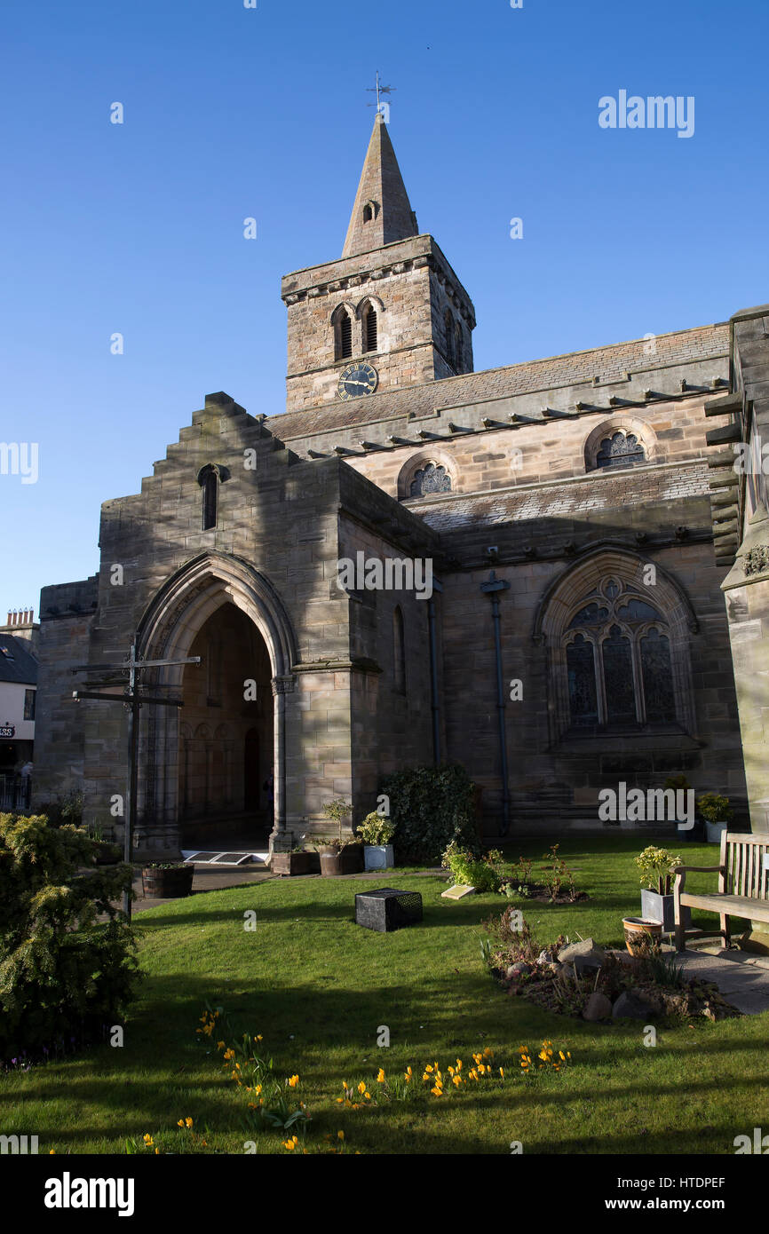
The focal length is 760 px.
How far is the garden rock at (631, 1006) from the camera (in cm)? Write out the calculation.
Endpoints: (612, 1007), (657, 1008)
Actual size ≈ 33.1 cm
Size in pixels = √((657 − 612)² + (1008 − 1007)²) = 45 px
Distance from the camera = focal length × actual size / size in pixels = 760 × 33.1 / 45 = 559.0 cm
